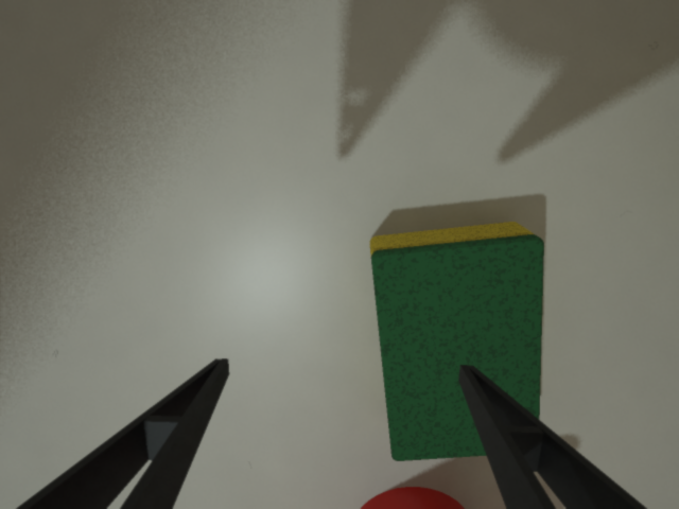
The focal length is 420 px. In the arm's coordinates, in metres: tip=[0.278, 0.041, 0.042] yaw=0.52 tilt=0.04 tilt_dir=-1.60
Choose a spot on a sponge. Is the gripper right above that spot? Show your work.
Sponge: pixel (454, 323)
Going straight down, the gripper lands at: (350, 251)
Error right in the picture ~ 0.041 m
Error up in the picture ~ -0.020 m
Picture right, in the arm's axes = (cos(yaw), sin(yaw)) = (cos(0.52), sin(0.52)) = (0.868, 0.497)
Picture up, in the arm's axes = (-sin(yaw), cos(yaw)) = (-0.497, 0.868)
Move = error right * picture right + error up * picture up = 0.041 * (0.868, 0.497) + (-0.020) * (-0.497, 0.868) = (0.046, 0.003) m
Goal = tip + move = (0.278, 0.041) + (0.046, 0.003) = (0.324, 0.044) m
Distance to move = sqrt(0.046**2 + 0.003**2) = 0.046 m
Lined up (within 0.02 m)? 0.046 >= 0.02, so no
